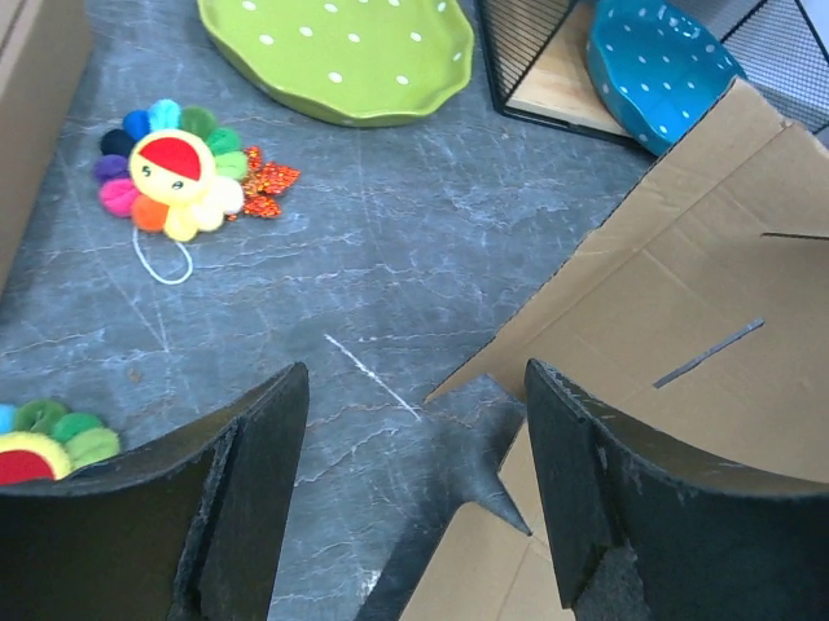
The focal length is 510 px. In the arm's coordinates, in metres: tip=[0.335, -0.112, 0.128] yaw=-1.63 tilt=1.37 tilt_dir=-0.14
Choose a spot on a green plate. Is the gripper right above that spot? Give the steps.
Green plate: at (364, 64)
Going straight down, the gripper lands at: (328, 451)
Offset right in the picture ≈ -0.003 m
Offset up in the picture ≈ 0.254 m
Picture right, in the arm's axes = (cos(yaw), sin(yaw)) = (cos(-1.63), sin(-1.63)) = (-0.059, -0.998)
Picture up, in the arm's axes = (-sin(yaw), cos(yaw)) = (0.998, -0.059)
Move = offset right · picture right + offset up · picture up = -0.003 · (-0.059, -0.998) + 0.254 · (0.998, -0.059) = (0.254, -0.012) m
Goal = tip + move = (0.335, -0.112) + (0.254, -0.012) = (0.589, -0.124) m
Distance to move = √(0.254² + (-0.012)²) = 0.254 m
Lined up (within 0.02 m)? 0.254 ≥ 0.02, so no
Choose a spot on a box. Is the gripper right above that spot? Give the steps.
Box: at (44, 32)
Going straight down, the gripper lands at: (328, 451)
Offset right in the picture ≈ -0.152 m
Offset up in the picture ≈ 0.157 m
Picture right, in the arm's axes = (cos(yaw), sin(yaw)) = (cos(-1.63), sin(-1.63)) = (-0.059, -0.998)
Picture up, in the arm's axes = (-sin(yaw), cos(yaw)) = (0.998, -0.059)
Move = offset right · picture right + offset up · picture up = -0.152 · (-0.059, -0.998) + 0.157 · (0.998, -0.059) = (0.166, 0.142) m
Goal = tip + move = (0.335, -0.112) + (0.166, 0.142) = (0.501, 0.030) m
Distance to move = √(0.166² + 0.142²) = 0.218 m
Lined up (within 0.02 m)? 0.218 ≥ 0.02, so no
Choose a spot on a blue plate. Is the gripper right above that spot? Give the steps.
Blue plate: at (661, 70)
Going straight down, the gripper lands at: (328, 451)
Offset right in the picture ≈ 0.265 m
Offset up in the picture ≈ 0.354 m
Picture right, in the arm's axes = (cos(yaw), sin(yaw)) = (cos(-1.63), sin(-1.63)) = (-0.059, -0.998)
Picture up, in the arm's axes = (-sin(yaw), cos(yaw)) = (0.998, -0.059)
Move = offset right · picture right + offset up · picture up = 0.265 · (-0.059, -0.998) + 0.354 · (0.998, -0.059) = (0.338, -0.285) m
Goal = tip + move = (0.335, -0.112) + (0.338, -0.285) = (0.673, -0.397) m
Distance to move = √(0.338² + (-0.285)²) = 0.442 m
Lined up (within 0.02 m)? 0.442 ≥ 0.02, so no
